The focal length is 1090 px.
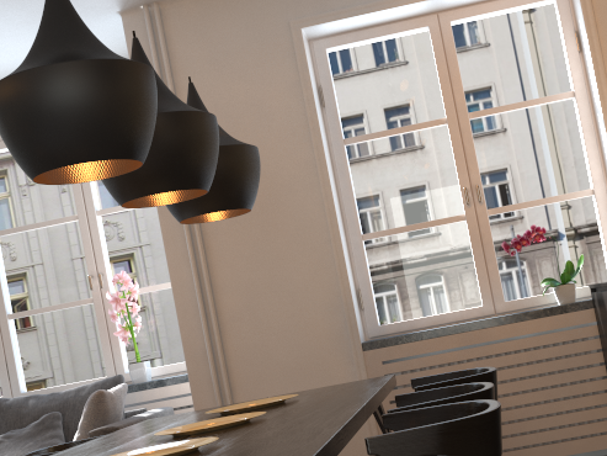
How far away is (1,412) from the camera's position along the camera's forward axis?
245 inches

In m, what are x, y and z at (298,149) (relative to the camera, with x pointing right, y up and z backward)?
(-0.02, 0.41, -5.76)

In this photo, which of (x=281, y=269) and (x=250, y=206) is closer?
(x=250, y=206)

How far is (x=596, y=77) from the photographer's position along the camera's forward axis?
554cm

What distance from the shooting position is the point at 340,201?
5.95 metres

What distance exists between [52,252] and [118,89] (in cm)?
6167

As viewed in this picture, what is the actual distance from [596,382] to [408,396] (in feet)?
7.75

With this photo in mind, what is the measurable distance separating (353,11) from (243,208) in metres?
2.06

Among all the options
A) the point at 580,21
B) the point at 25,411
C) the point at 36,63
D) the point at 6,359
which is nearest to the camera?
the point at 36,63

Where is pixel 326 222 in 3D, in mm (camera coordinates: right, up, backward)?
(123, 27, -5706)

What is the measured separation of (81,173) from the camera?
9.52 ft

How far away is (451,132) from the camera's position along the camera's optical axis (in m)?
5.88

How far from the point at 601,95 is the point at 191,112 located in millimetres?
2901

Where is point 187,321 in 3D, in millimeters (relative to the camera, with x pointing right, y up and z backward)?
(-613, -495, -5783)

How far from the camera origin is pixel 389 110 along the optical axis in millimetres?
57495

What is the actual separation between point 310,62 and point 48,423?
8.04 ft

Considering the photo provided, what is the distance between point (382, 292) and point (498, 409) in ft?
179

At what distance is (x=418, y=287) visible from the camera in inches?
2215

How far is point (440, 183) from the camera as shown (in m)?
56.5

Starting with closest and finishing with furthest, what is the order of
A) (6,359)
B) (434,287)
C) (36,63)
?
(36,63) < (6,359) < (434,287)

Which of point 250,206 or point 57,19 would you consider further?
point 250,206

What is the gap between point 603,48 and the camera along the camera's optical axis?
18.2 ft

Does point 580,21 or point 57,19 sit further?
point 580,21
